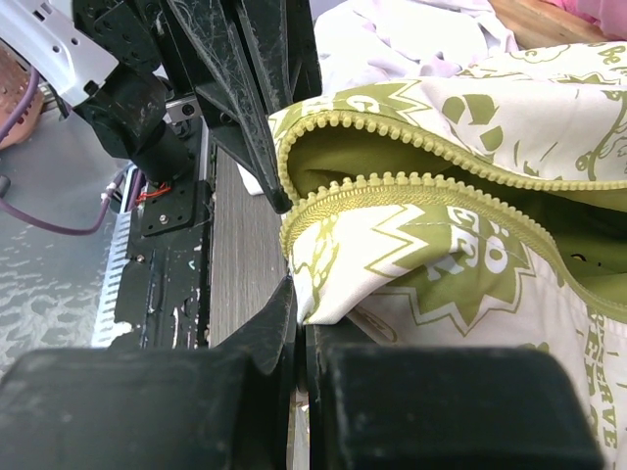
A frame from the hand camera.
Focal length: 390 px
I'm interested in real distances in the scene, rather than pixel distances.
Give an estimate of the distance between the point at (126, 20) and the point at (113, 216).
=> I'd say 311 mm.
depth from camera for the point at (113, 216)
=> 497 mm, roughly.
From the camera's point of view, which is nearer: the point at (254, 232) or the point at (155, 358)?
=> The point at (155, 358) is in front.
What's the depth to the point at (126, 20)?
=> Depth: 242 mm.
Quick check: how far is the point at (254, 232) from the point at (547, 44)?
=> It's about 355 mm.
